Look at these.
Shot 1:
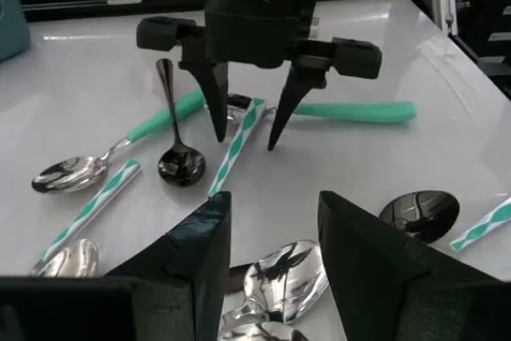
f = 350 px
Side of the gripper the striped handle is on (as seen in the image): left
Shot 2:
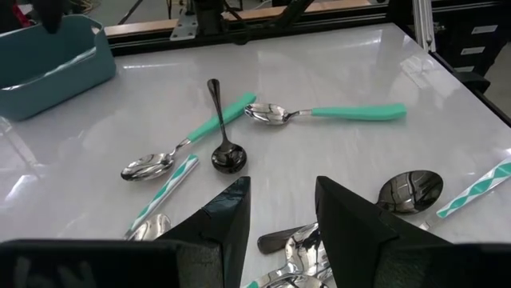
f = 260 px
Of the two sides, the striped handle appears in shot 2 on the right.
